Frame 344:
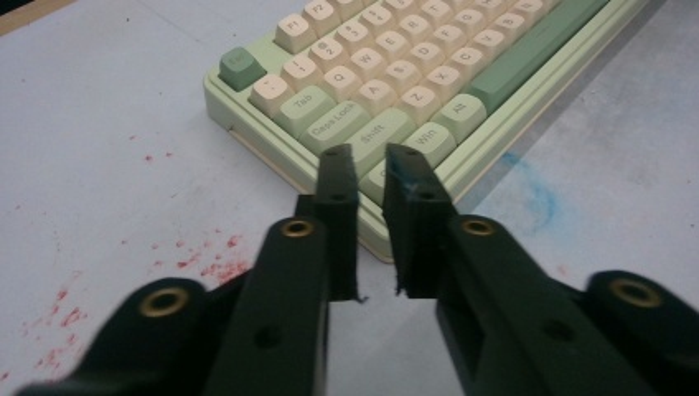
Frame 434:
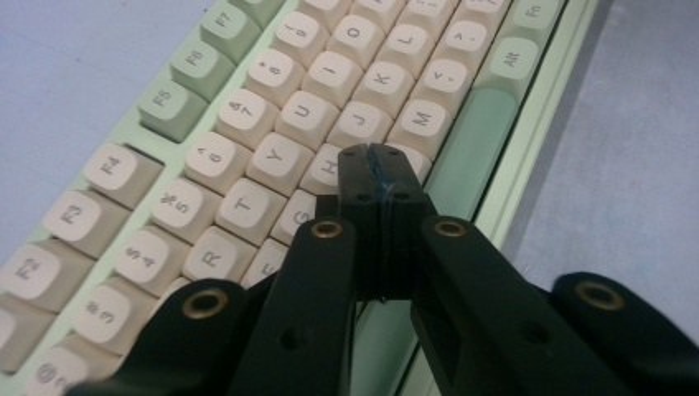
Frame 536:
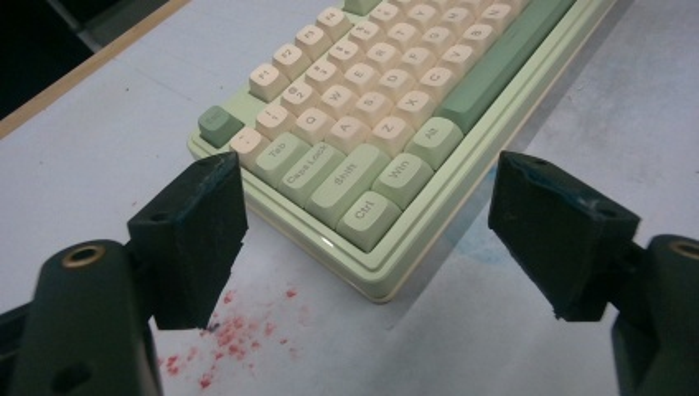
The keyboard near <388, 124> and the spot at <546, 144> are 0.078 m apart.
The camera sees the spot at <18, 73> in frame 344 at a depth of 0.266 m.
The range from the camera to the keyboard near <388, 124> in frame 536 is 0.165 m.
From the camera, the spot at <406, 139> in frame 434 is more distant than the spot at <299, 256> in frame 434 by 0.052 m.
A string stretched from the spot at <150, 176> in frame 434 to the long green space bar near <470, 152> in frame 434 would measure 0.107 m.
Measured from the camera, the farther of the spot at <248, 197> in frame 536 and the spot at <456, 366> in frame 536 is the spot at <248, 197> in frame 536.
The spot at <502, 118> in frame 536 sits 0.163 m from the camera.
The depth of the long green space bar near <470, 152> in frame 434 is 0.114 m.
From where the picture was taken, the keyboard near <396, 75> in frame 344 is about 0.175 m away.
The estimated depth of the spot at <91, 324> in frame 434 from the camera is 0.102 m.
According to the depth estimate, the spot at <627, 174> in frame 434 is 0.134 m from the camera.
